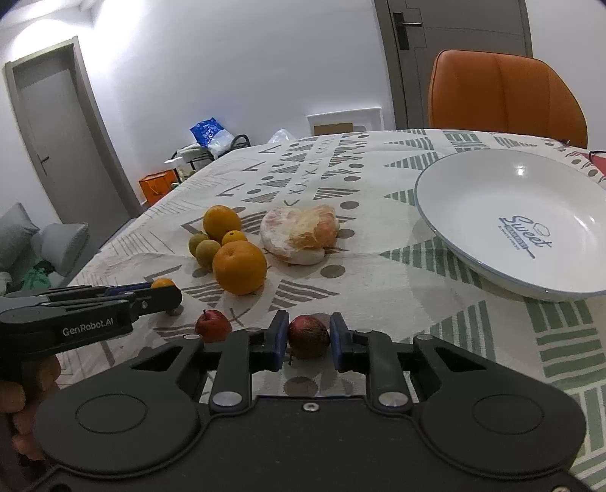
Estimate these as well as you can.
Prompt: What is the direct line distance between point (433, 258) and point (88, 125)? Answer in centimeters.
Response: around 302.7 centimeters

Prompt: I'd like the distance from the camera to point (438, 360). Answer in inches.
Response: around 2.8 inches

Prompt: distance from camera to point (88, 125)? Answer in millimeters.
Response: around 1876 millimeters

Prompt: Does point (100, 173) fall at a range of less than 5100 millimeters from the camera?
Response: yes

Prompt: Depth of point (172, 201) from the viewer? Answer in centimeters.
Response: around 42.4 centimeters

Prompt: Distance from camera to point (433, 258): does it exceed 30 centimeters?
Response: no

